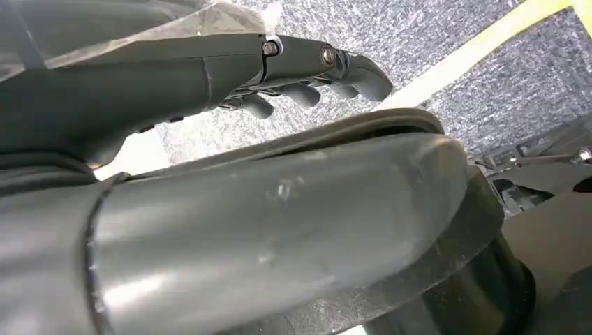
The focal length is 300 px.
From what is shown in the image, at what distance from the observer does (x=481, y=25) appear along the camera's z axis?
1.759 ft

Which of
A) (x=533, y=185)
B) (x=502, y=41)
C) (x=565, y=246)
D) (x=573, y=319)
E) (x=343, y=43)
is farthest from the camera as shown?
(x=343, y=43)

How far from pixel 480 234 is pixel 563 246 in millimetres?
58

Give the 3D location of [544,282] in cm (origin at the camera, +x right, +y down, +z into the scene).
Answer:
(7.4, 3.4, 9.0)

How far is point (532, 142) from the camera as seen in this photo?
0.508 metres

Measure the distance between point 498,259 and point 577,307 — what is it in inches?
0.82

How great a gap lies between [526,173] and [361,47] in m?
0.480

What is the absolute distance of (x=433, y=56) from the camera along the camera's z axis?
0.599 meters

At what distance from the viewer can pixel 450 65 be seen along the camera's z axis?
1.906ft

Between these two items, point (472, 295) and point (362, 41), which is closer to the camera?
point (472, 295)

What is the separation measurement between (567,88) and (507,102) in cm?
8.1

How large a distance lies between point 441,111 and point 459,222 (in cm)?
59.9

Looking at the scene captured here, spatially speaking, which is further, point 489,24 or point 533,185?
point 489,24

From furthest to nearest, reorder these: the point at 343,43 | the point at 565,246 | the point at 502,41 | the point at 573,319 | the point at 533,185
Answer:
the point at 343,43
the point at 502,41
the point at 533,185
the point at 565,246
the point at 573,319

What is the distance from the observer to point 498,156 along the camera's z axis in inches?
21.30

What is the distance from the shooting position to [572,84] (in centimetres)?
47.2

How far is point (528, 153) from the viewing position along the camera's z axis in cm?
50.3

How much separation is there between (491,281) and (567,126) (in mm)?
552

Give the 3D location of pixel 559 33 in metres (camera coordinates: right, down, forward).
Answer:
(0.412, -0.216, 0.472)

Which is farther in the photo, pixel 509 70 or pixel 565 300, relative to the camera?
pixel 509 70

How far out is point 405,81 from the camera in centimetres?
64.7

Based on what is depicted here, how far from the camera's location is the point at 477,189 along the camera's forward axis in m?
0.085

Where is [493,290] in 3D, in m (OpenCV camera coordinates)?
(0.052, 0.033, 0.080)
